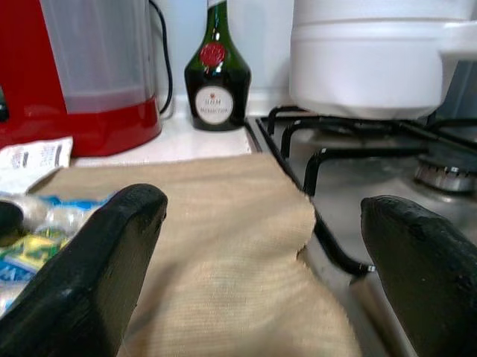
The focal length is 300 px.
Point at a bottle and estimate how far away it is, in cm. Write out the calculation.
Position in the image: (218, 74)
Edge pixels: (187, 65), (247, 65)
Span in pixels = 247 - 187 = 60 px
Real span ≈ 8.9 cm
Depth = focal length * real span / span in pixels = 300 * 8.9 / 60 = 44.5 cm
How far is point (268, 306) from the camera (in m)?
0.141
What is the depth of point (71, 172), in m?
0.303
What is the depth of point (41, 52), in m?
0.308
